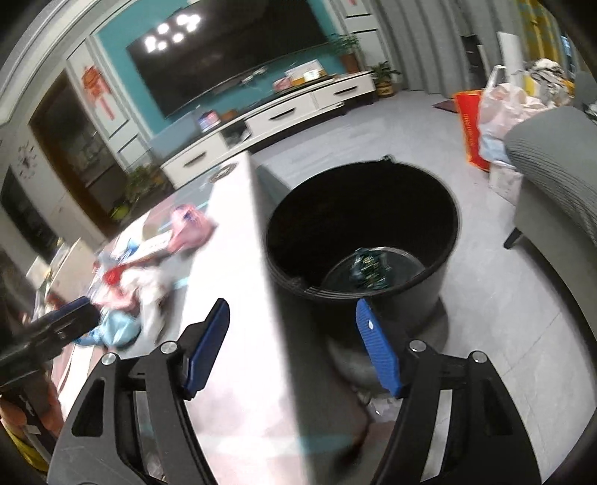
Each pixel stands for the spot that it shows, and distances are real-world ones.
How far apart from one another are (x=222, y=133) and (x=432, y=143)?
5.267 ft

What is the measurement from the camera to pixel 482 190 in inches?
27.19

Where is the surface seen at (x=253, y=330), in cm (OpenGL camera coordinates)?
(-4.0, -8.2, -20.4)

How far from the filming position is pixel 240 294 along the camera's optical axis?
24.1 centimetres

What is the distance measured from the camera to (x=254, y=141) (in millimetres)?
1815

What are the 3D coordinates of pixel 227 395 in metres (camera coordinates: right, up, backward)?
(-0.059, -0.133, -0.163)

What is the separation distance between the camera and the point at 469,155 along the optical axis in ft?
2.617

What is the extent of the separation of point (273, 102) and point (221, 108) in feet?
1.755

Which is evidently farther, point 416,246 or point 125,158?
point 125,158

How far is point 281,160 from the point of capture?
1581 millimetres

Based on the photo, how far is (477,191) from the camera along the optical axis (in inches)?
27.55

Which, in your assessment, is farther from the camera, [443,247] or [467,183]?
[467,183]

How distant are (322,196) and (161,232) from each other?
0.371m

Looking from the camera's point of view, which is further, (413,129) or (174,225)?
(413,129)

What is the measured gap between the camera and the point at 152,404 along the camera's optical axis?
0.146 ft

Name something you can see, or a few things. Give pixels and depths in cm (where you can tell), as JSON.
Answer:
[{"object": "red bag", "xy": [472, 127], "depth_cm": 67.3}, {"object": "dark green wrapper", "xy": [367, 266], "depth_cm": 35.9}, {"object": "black trash bin", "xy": [363, 231], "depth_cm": 37.9}, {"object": "grey sofa", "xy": [556, 175]}]

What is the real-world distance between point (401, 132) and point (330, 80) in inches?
34.17

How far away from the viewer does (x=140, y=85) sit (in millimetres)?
1400
